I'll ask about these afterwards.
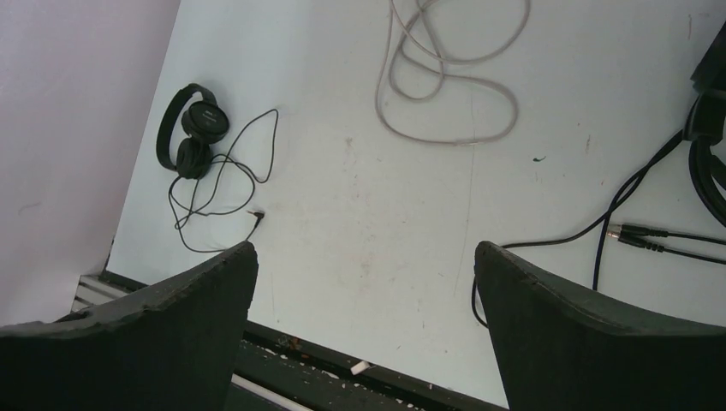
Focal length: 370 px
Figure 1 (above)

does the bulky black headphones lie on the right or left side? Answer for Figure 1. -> left
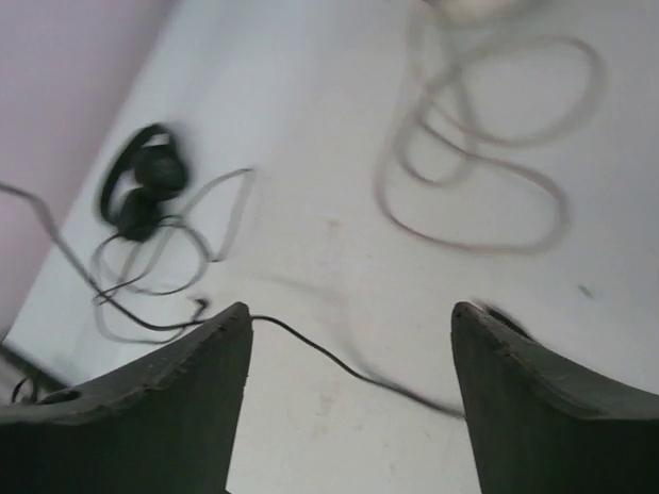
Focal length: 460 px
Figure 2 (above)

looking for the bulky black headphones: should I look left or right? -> left
